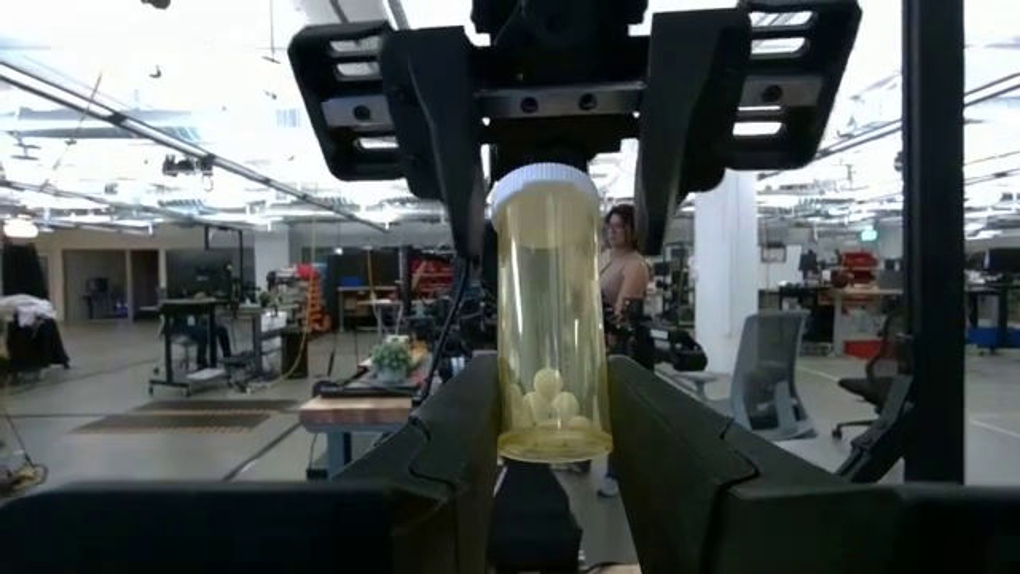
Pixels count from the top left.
1. Is the yellow bottle located at (547, 216) narrow enough to fit between the fingers when they open to 10 mm? (Y/N)
N
2. What displacement of the yellow bottle located at (547, 216), in camera-frame left/right, up/down and forward/back, would make it coincide with the white cap located at (529, 177)? Answer in millimetres. No need to be exact.
left by 4 mm / up by 10 mm / forward by 5 mm
